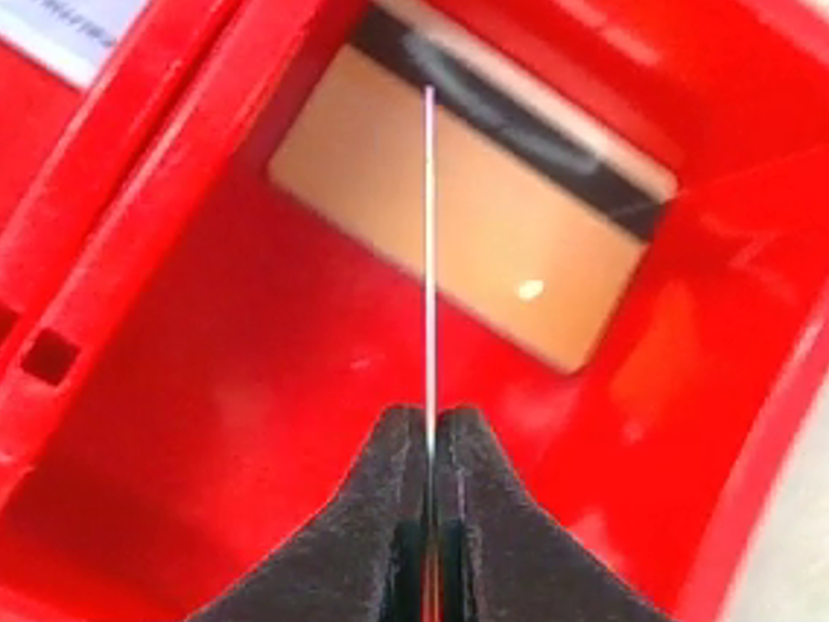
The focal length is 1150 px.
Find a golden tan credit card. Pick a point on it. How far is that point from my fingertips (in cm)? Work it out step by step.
Where the fingertips would meet: pixel (430, 429), depth ≈ 15.0 cm
Golden tan credit card: pixel (547, 217), depth ≈ 26.6 cm
Forward = object depth − fingertip depth = 26.6 − 15.0 = 11.6 cm
Right of the fingertips ≈ 2.6 cm
Down from the fingertips ≈ -3.7 cm
Distance = √(forward² + right² + down²) = √(11.6² + 2.6² + (-3.7)²) = 12.5 cm
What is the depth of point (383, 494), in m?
0.109
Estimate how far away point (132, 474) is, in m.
0.237
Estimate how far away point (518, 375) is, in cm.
26.4
